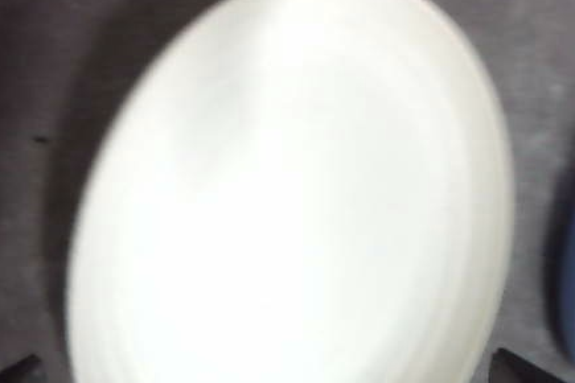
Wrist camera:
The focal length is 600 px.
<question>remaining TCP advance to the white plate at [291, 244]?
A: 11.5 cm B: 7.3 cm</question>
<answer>A</answer>
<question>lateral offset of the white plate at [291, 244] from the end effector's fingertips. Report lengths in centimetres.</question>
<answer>Right: 0.7 cm</answer>
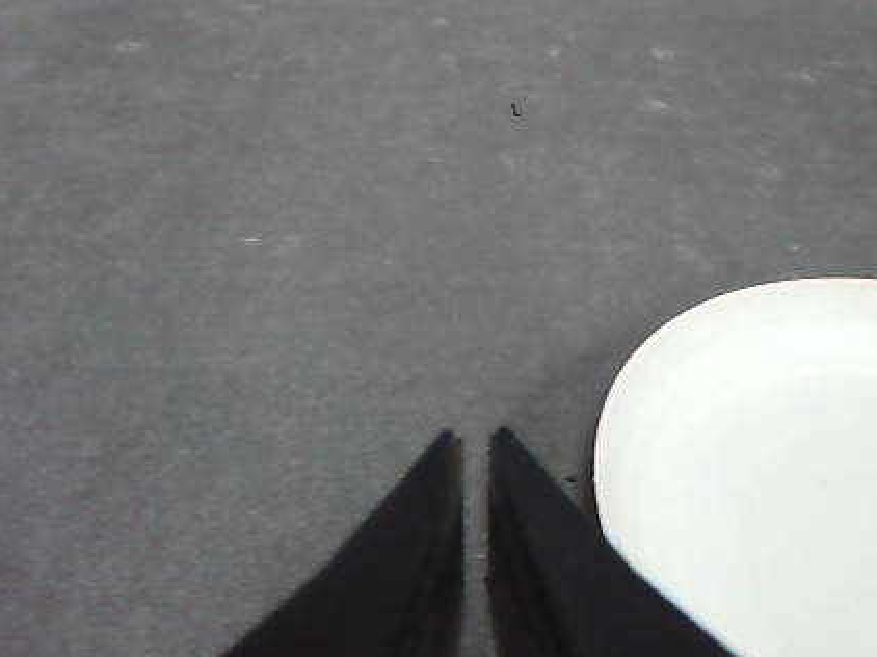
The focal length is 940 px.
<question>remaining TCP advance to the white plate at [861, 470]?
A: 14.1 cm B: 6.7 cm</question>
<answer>A</answer>
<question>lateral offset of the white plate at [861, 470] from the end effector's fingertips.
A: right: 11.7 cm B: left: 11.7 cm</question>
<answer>A</answer>
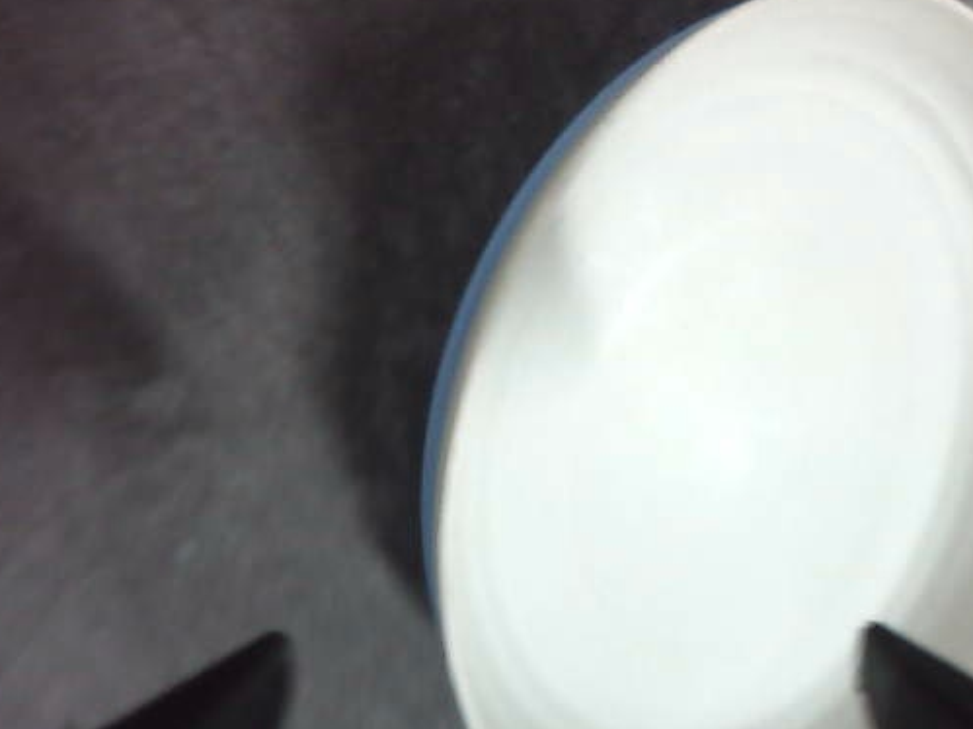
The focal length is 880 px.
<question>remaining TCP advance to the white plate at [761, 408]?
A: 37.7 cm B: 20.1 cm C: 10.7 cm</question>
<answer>C</answer>
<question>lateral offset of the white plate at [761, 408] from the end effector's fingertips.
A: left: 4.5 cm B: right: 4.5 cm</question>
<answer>B</answer>
